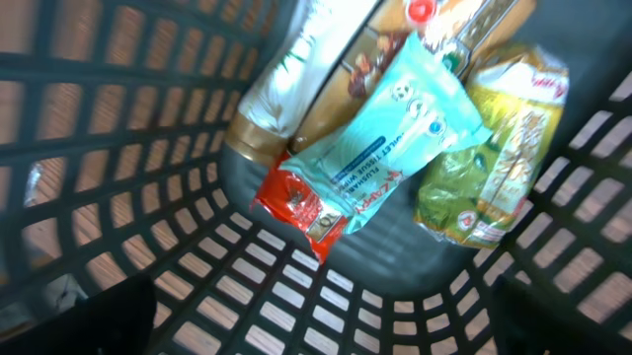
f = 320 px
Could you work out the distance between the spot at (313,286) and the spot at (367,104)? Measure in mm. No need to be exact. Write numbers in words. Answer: one hundred fifty-two millimetres
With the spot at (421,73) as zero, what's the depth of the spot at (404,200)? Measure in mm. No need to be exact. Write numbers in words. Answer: seventy-eight millimetres
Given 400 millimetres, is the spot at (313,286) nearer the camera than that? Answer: yep
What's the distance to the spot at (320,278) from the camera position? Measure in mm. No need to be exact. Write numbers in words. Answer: two hundred seventy-three millimetres
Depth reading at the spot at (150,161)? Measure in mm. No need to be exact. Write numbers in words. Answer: two hundred five millimetres
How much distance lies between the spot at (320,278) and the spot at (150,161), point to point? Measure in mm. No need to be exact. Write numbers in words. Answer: one hundred sixty-one millimetres
